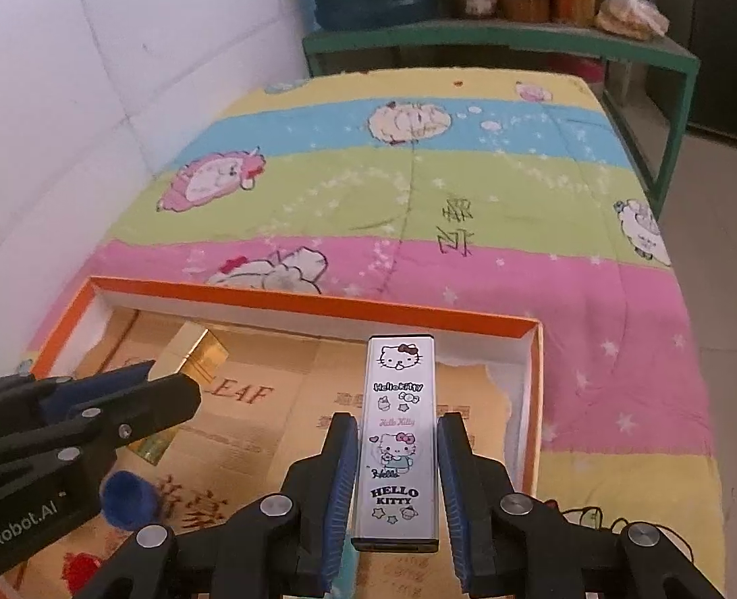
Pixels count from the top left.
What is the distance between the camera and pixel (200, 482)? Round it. about 0.18 m
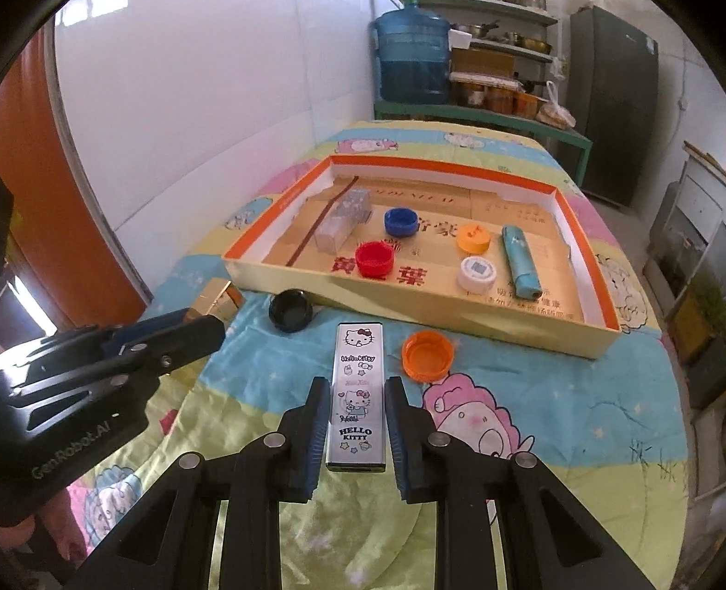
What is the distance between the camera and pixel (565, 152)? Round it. about 1.58 m
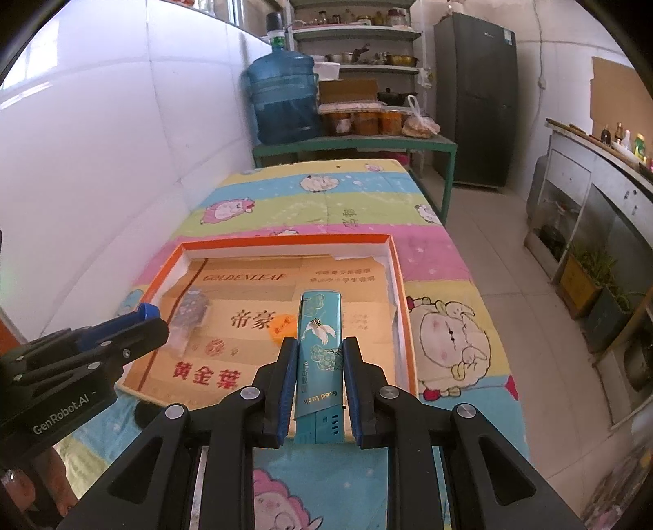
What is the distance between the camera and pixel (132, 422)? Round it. about 0.17 m
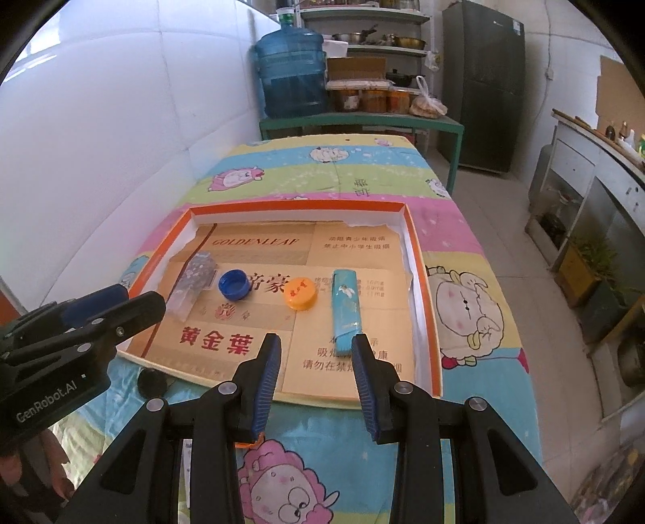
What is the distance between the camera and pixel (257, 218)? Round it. about 0.32 m
